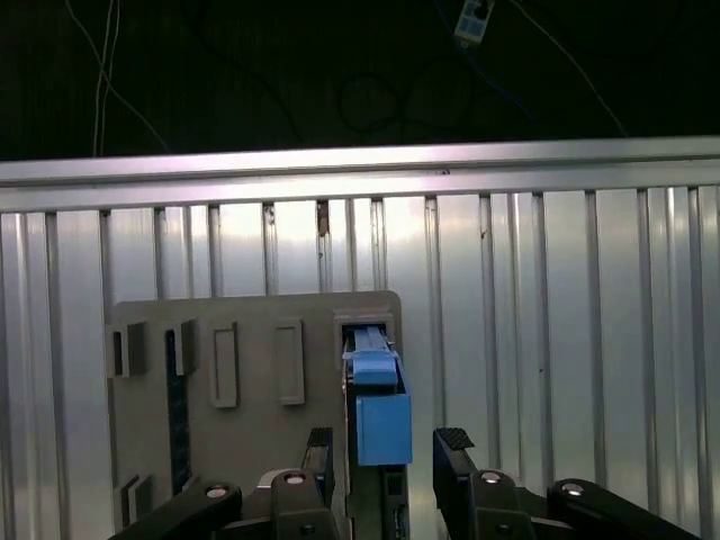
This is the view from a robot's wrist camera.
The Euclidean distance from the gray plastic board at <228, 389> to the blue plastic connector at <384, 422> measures 173 millimeters.
